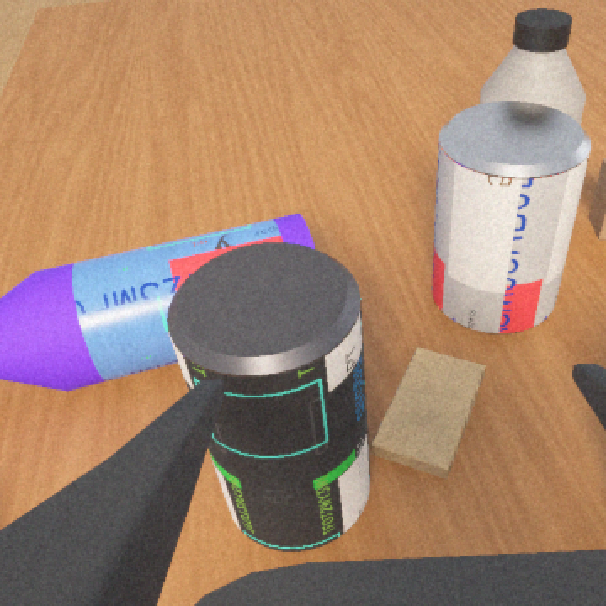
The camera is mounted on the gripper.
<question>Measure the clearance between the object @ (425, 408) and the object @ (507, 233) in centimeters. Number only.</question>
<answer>2.7</answer>
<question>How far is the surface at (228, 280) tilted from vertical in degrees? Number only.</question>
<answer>90</answer>
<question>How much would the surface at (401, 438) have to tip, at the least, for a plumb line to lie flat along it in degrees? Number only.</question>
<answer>90</answer>
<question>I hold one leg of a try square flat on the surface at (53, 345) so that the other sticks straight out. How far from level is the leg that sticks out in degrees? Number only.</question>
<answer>28</answer>
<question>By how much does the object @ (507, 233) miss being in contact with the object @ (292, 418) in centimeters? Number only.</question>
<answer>10.0</answer>
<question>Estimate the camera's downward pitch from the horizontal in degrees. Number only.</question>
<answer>42</answer>
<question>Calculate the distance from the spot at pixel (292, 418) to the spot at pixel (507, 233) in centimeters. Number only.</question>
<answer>15.8</answer>
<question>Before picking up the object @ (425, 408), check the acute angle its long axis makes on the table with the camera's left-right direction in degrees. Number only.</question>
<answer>64</answer>
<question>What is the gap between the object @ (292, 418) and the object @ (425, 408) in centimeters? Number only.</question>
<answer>0.5</answer>
